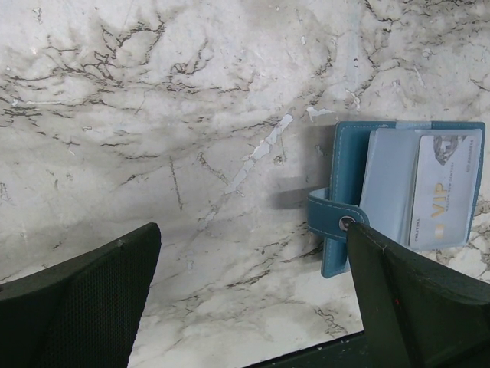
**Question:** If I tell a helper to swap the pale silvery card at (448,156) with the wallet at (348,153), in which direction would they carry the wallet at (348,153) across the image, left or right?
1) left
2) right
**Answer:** 2

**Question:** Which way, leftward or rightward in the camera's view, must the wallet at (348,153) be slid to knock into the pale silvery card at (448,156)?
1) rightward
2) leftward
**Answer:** 1

